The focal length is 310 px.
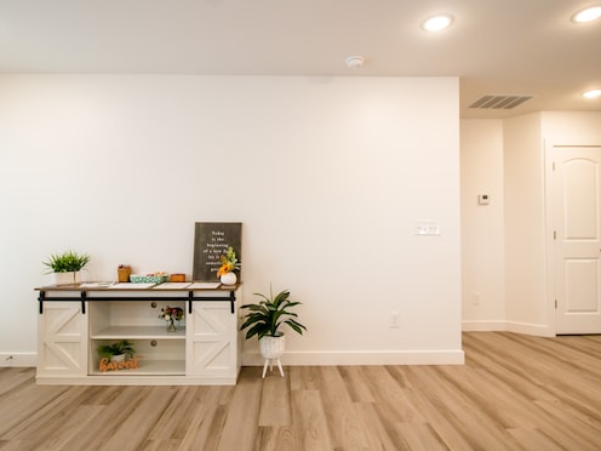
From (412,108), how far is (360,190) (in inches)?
37.0

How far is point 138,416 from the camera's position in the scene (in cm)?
202

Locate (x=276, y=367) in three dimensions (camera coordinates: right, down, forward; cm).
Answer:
(-23, 132, 285)

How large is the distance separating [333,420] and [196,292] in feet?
4.51

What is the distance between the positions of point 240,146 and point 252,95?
50 cm

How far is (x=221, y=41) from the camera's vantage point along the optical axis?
2.46m

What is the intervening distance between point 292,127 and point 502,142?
9.83 ft

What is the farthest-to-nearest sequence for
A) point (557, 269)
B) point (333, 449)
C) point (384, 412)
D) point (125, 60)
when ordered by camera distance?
point (557, 269) > point (125, 60) > point (384, 412) > point (333, 449)

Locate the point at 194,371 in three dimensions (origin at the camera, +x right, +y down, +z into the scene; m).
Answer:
(-0.87, 1.19, 2.48)

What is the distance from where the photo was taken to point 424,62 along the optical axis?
2.85 m

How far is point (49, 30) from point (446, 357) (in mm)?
4270

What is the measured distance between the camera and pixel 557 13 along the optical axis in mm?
2251

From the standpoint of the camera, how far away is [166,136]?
2937mm

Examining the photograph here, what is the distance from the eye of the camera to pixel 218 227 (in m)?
2.90

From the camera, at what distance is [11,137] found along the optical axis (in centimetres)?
284

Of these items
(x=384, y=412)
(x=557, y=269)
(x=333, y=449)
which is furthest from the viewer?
(x=557, y=269)

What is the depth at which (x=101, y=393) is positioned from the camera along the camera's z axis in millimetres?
2322

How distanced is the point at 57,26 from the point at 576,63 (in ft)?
13.9

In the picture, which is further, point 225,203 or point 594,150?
point 594,150

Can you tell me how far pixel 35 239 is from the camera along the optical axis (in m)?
2.82

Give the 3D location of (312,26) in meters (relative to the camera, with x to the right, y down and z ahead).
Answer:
(0.07, -1.43, 2.30)

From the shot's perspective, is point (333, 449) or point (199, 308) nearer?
point (333, 449)

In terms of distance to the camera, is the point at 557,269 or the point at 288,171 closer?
the point at 288,171
